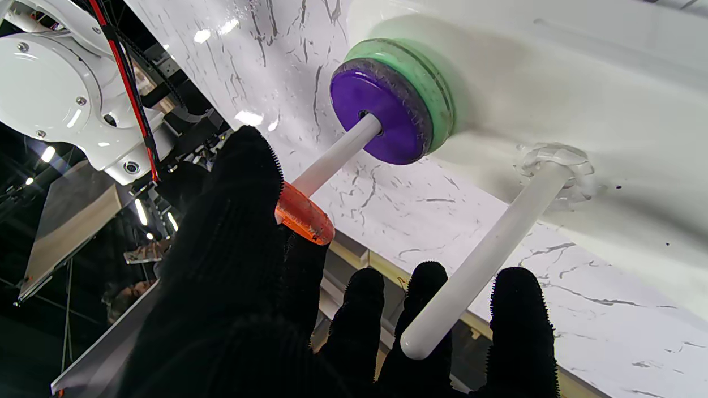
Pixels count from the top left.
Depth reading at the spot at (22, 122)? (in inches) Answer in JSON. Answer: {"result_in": 9.4}
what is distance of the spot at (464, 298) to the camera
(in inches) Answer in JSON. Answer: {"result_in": 3.9}
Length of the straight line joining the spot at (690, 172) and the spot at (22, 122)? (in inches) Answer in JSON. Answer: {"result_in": 15.7}
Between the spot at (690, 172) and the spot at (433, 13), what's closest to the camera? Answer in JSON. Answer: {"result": "spot at (690, 172)"}
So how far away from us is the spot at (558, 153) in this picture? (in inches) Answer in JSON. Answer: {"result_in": 4.4}
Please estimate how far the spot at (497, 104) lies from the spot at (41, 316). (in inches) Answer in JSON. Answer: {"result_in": 181.1}
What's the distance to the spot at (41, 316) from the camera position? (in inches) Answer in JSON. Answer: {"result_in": 118.6}
